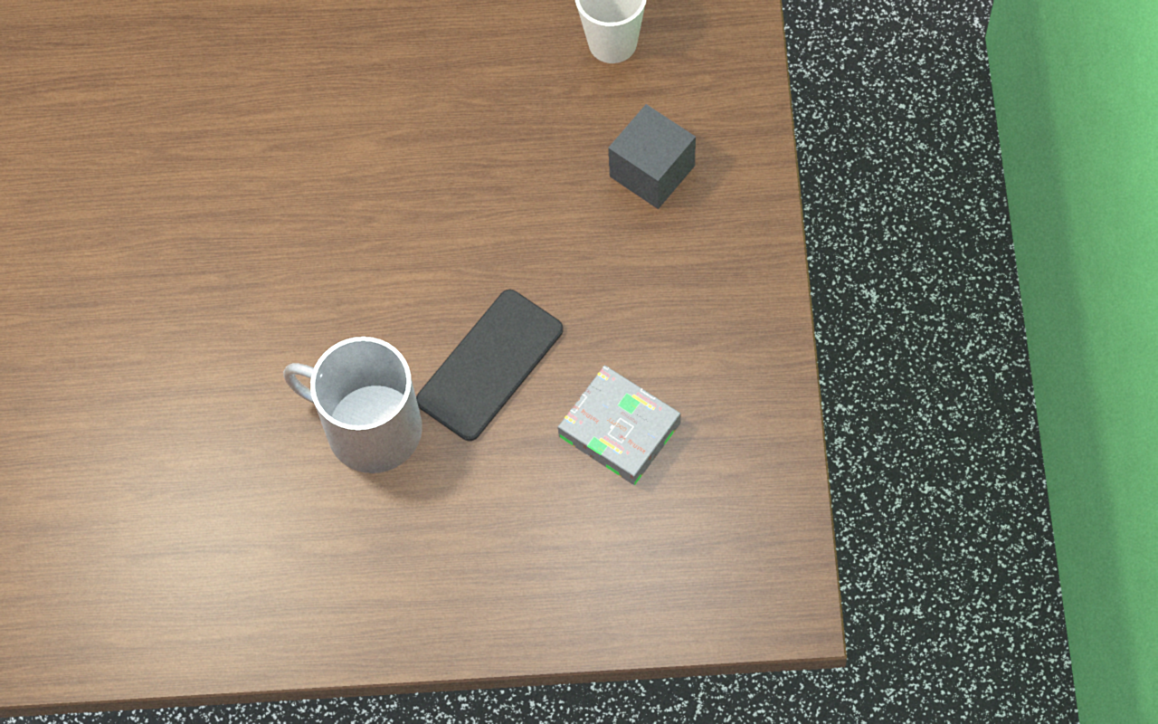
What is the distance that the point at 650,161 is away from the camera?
7.254 ft

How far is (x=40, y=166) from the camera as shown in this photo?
2.296 meters

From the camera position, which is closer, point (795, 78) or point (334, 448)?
point (334, 448)

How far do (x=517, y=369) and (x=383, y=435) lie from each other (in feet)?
0.527

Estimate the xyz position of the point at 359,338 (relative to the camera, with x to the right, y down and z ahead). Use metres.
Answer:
(-0.191, -0.020, 2.097)

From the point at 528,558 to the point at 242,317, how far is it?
0.357 metres

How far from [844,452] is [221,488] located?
1.047 metres

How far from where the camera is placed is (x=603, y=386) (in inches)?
84.99

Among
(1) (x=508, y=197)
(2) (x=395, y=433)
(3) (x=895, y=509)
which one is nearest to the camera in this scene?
(2) (x=395, y=433)

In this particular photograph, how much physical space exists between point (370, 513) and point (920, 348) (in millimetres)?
1091

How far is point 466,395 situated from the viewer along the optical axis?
85.76 inches

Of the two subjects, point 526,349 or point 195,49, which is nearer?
point 526,349

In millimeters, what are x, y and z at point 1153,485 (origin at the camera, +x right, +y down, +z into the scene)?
(565, 121, 2375)

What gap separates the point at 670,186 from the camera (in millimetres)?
2247

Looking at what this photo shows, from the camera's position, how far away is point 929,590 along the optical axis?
9.542 ft

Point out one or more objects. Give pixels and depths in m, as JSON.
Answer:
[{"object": "mug", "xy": [363, 398], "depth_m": 2.185}, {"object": "box", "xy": [619, 424], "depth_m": 2.144}]

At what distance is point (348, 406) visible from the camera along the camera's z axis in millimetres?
2183

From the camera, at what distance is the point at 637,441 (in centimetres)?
213.7
